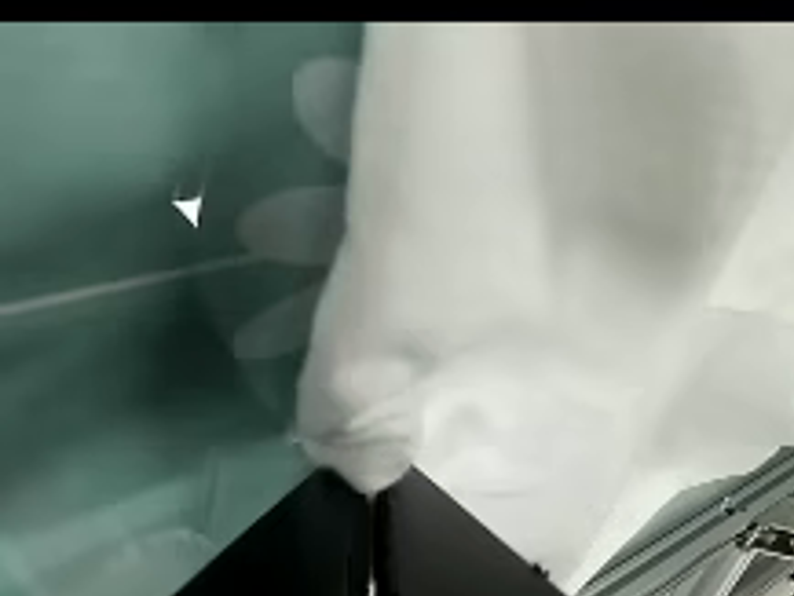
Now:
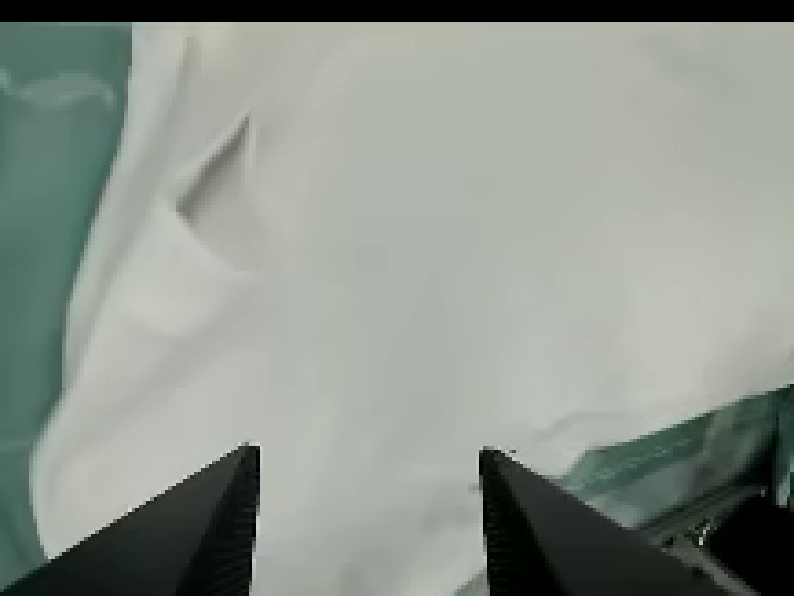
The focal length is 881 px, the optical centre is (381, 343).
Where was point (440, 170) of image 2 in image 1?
out of view
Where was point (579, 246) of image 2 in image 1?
out of view
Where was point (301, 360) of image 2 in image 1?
[617, 118]
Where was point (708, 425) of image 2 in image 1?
out of view
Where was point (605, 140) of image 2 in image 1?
out of view
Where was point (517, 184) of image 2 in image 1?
out of view
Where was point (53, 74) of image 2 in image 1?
out of view
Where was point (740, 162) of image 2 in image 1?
out of view
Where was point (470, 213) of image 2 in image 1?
out of view
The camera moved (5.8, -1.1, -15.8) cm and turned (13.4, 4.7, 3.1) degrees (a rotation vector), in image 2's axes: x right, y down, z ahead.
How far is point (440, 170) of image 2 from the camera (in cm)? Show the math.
Same point in image 1: out of view, so can't triangulate
Estimated depth ≈ 33.8 cm
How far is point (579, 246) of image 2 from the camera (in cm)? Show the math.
Same point in image 1: out of view, so can't triangulate
Estimated depth ≈ 42.6 cm
